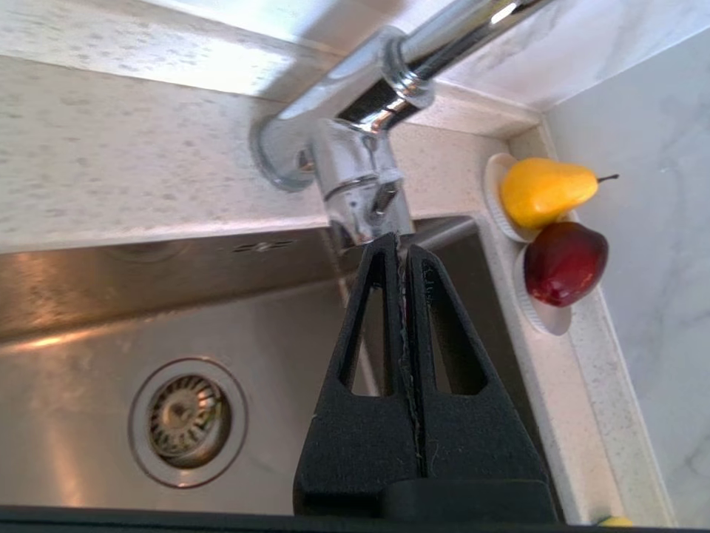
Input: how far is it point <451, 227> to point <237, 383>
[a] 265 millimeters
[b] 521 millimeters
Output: [a] 265 millimeters
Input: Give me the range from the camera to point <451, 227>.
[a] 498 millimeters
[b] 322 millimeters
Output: [a] 498 millimeters
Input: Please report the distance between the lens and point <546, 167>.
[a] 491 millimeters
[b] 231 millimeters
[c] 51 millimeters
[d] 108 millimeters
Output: [a] 491 millimeters
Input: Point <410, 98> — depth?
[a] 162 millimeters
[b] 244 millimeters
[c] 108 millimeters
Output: [b] 244 millimeters
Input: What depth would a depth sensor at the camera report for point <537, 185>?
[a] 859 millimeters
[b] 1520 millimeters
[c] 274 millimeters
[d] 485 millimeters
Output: [d] 485 millimeters
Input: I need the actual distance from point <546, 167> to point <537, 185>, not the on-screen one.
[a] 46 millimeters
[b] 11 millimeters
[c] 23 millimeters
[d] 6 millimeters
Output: [c] 23 millimeters
